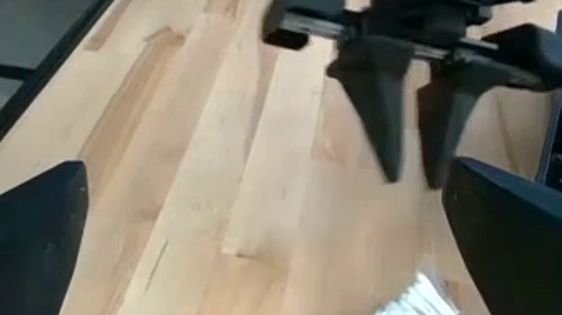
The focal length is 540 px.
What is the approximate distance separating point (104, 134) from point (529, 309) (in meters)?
0.367

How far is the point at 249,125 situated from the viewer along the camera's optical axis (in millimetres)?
426

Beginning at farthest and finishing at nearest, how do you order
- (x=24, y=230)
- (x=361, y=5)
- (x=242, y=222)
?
(x=361, y=5) → (x=242, y=222) → (x=24, y=230)

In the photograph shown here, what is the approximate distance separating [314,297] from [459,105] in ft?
0.449

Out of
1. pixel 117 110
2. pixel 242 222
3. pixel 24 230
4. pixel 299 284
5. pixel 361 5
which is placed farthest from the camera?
pixel 361 5

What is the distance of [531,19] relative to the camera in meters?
0.554

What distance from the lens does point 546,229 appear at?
85mm

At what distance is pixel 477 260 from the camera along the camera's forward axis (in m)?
0.103

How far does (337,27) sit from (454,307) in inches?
6.75

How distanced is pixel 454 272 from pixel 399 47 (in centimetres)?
14.2

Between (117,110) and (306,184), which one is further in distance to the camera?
(117,110)

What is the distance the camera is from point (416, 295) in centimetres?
31.1

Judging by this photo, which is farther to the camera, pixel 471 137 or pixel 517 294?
pixel 471 137

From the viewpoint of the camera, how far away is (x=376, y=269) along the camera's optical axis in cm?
34.4

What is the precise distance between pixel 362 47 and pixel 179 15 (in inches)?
11.43

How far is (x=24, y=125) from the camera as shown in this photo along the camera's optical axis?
41.2 centimetres

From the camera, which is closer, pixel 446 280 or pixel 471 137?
pixel 446 280

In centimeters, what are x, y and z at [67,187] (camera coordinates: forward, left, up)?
(9.3, 3.7, -0.5)

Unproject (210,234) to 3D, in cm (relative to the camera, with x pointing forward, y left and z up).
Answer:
(35.3, 4.5, -4.8)

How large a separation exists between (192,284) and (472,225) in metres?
0.248

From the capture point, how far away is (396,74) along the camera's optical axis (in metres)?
0.304

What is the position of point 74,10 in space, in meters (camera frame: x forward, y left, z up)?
(2.117, 0.848, 0.599)

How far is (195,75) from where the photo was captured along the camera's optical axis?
46.8cm
